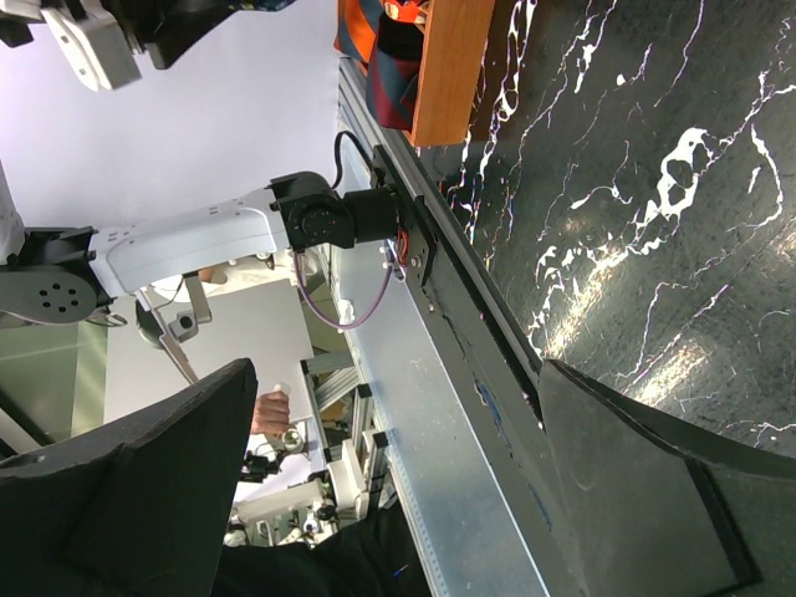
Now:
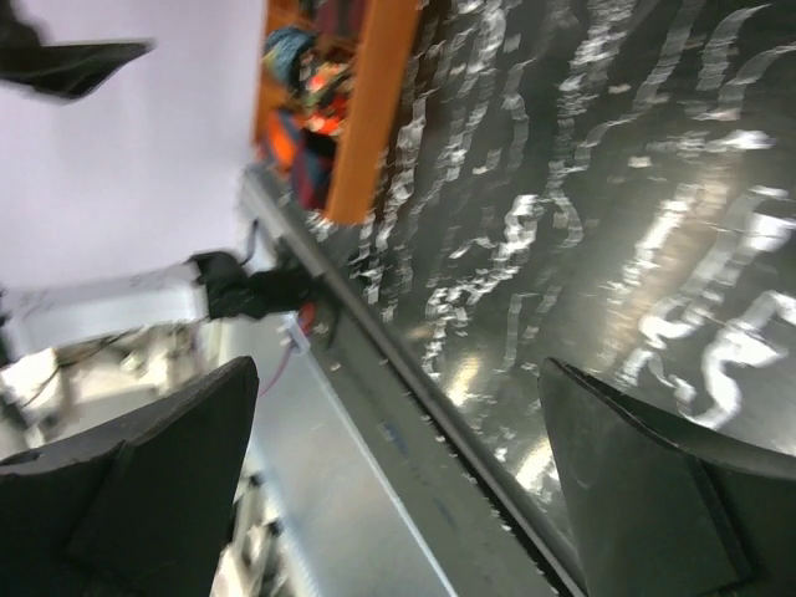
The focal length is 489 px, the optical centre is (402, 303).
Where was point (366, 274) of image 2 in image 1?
[466, 206]
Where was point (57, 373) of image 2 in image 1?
[186, 281]
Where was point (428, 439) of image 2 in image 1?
[525, 420]
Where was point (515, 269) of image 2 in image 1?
[655, 242]
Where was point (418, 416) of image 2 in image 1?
[518, 389]
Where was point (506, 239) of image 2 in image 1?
[649, 195]
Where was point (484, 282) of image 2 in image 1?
[610, 251]
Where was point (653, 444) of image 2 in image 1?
on the gripper
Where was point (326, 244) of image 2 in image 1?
[422, 161]
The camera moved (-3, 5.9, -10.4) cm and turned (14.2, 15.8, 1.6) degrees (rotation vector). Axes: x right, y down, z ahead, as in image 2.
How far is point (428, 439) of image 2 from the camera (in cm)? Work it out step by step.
In image 1: (525, 420)
Lens distortion: small
With the camera's turn undone = (525, 420) rotated by (-14.2, -15.8, -1.6) degrees = (397, 551)
Parallax in y = 551 - 439 = 112 px
Pixels from centre = 551 - 303 = 248 px
Depth = (focal length * move down - pixels from centre * move ahead) / parallax = (489 * 5.9 - 248 * (-10.4)) / 112 = (2885.1 - (-2579.2)) / 112 = 5464.3 / 112 = 48.8 cm
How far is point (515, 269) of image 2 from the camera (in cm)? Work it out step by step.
In image 1: (655, 242)
Lens distortion: small
With the camera's turn undone = (655, 242) rotated by (-14.2, -15.8, -1.6) degrees = (501, 360)
Parallax in y = 360 - 269 = 91 px
Pixels from centre = 360 - 303 = 57 px
Depth = (focal length * move down - pixels from centre * move ahead) / parallax = (489 * 5.9 - 57 * (-10.4)) / 91 = (2885.1 - (-592.8)) / 91 = 3477.9 / 91 = 38.2 cm
